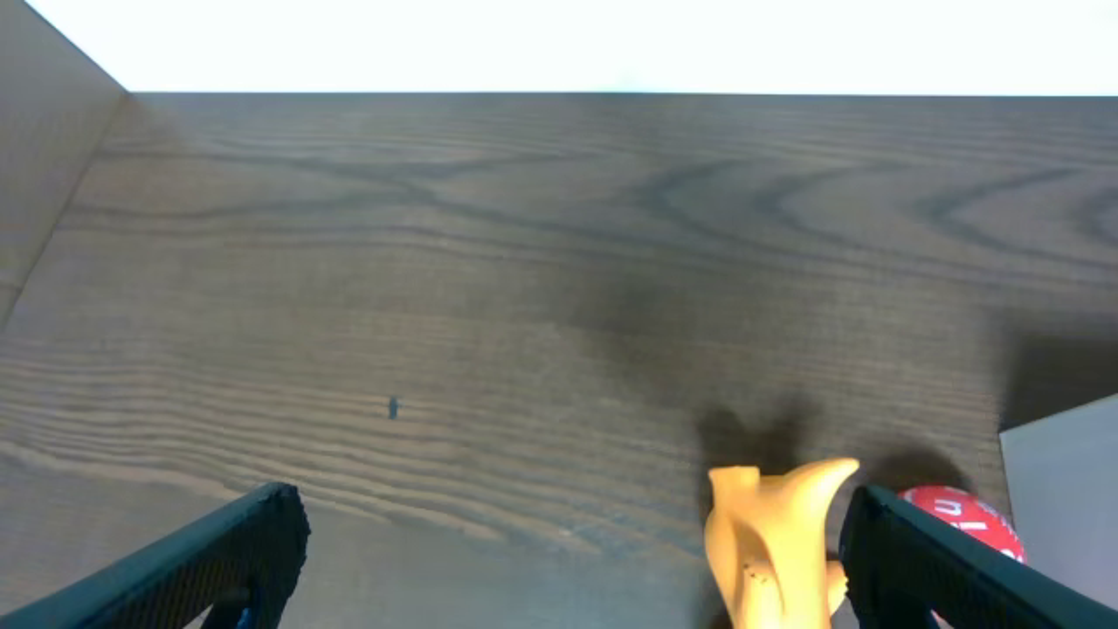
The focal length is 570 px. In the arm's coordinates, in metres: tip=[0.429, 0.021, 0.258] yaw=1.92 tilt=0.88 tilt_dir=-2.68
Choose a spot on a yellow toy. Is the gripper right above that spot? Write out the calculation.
Yellow toy: at (781, 586)
Spot straight below the gripper: (615, 553)
Error right in the picture ≈ 0.080 m
Error up in the picture ≈ -0.015 m
Picture right, in the arm's axes = (cos(yaw), sin(yaw)) = (cos(1.92), sin(1.92)) = (-0.342, 0.940)
Picture up, in the arm's axes = (-sin(yaw), cos(yaw)) = (-0.940, -0.342)
Move = error right × picture right + error up × picture up = 0.080 × (-0.342, 0.940) + (-0.015) × (-0.940, -0.342) = (-0.013, 0.080) m
New position = tip + move = (0.429, 0.021) + (-0.013, 0.080) = (0.416, 0.101) m
Length of the move = √((-0.013)² + 0.080²) = 0.081 m
Lined up (within 0.02 m)? 0.081 ≥ 0.02, so no
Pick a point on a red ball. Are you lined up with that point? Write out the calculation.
Red ball: at (949, 504)
Spot straight below the gripper: (615, 553)
Error right in the picture ≈ 0.164 m
Error up in the picture ≈ 0.022 m
Picture right, in the arm's axes = (cos(yaw), sin(yaw)) = (cos(1.92), sin(1.92)) = (-0.342, 0.940)
Picture up, in the arm's axes = (-sin(yaw), cos(yaw)) = (-0.940, -0.342)
Move = error right × picture right + error up × picture up = 0.164 × (-0.342, 0.940) + 0.022 × (-0.940, -0.342) = (-0.077, 0.147) m
New position = tip + move = (0.429, 0.021) + (-0.077, 0.147) = (0.352, 0.168) m
Length of the move = √((-0.077)² + 0.147²) = 0.166 m
Lined up (within 0.02 m)? 0.166 ≥ 0.02, so no
